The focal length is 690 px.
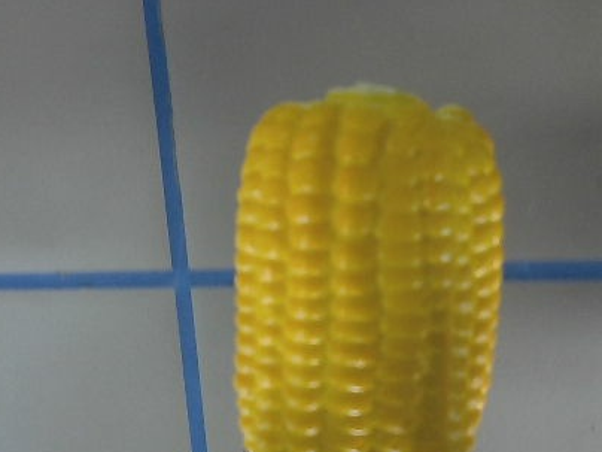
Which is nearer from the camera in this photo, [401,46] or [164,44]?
[401,46]

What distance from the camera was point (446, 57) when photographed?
1.067ft

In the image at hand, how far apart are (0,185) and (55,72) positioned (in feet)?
0.242

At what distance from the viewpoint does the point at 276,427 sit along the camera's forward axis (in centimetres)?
12.2

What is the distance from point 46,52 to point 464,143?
1.003 ft

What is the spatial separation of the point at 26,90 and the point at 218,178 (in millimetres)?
117

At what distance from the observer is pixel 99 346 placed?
1.296 feet

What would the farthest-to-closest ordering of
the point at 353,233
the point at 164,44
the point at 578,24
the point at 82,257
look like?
1. the point at 82,257
2. the point at 164,44
3. the point at 578,24
4. the point at 353,233

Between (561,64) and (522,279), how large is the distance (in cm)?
10.3

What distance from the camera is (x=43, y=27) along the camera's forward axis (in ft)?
1.195

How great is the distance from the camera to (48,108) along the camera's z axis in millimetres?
373

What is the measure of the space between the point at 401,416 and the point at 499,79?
9.44 inches

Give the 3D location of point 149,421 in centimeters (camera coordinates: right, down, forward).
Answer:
(-8.8, 11.3, 39.7)

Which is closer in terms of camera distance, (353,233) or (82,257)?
(353,233)

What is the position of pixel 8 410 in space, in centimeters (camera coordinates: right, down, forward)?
(-17.8, 11.3, 41.7)

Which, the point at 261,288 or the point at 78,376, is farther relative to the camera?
the point at 78,376

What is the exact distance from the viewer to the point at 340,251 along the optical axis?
115mm

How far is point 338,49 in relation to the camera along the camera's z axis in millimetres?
335

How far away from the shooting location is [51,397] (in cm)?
40.9

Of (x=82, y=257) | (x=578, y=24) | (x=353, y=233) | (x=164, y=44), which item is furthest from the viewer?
(x=82, y=257)

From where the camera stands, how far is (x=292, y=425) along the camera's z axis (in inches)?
4.74

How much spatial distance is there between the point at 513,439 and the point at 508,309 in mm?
70

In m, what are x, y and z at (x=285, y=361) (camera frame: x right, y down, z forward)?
(-0.003, 0.024, 0.120)
